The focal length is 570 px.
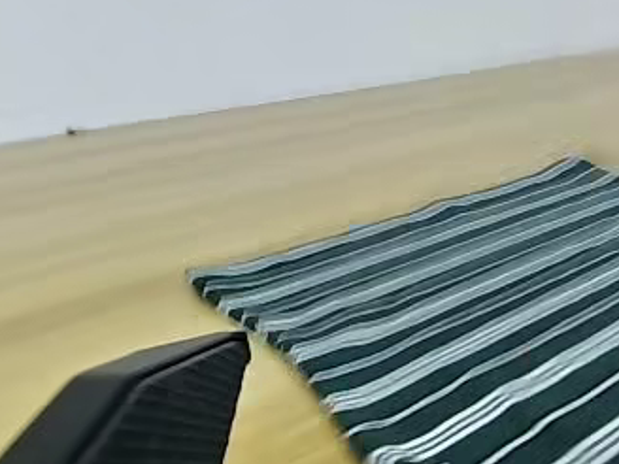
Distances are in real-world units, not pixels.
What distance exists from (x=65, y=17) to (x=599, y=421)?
0.639 m

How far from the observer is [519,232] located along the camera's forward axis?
1.102ft

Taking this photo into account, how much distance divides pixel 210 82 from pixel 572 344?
1.964ft

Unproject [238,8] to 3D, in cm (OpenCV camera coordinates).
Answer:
(-7.4, -24.8, 69.6)

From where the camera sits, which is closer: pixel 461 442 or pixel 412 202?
pixel 461 442

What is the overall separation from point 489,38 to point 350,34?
0.218m

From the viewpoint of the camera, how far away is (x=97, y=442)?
0.212 feet

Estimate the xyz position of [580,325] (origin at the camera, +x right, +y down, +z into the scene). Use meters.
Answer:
(0.120, 0.041, 0.236)

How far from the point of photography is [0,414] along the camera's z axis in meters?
0.250

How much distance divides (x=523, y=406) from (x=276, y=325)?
12.7cm

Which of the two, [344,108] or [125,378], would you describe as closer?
[125,378]

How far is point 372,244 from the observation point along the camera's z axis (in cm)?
35.3

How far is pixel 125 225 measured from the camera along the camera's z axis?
17.32 inches

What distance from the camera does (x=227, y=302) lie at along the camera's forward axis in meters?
0.309

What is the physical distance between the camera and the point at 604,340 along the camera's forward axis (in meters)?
0.223

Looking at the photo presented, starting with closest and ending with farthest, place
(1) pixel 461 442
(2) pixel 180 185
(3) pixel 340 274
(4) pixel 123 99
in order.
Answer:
(1) pixel 461 442 < (3) pixel 340 274 < (2) pixel 180 185 < (4) pixel 123 99

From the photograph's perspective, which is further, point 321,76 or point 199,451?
point 321,76

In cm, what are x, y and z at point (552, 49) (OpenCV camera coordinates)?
(37.5, -28.4, 86.6)

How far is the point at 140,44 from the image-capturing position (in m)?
0.682

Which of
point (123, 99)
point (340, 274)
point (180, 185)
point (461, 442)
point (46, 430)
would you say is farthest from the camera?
point (123, 99)

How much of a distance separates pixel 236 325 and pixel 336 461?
11.6 centimetres

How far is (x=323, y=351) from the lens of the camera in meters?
0.251

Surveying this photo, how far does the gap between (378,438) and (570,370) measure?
0.272 feet
